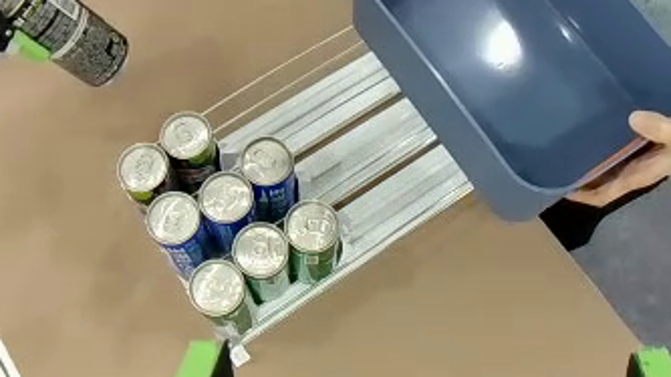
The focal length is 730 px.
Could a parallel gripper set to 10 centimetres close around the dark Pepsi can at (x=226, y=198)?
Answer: Yep
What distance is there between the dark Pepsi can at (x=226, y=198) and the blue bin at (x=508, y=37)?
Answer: Just about 31.2 centimetres.
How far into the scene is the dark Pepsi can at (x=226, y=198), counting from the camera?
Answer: About 66.0 centimetres.
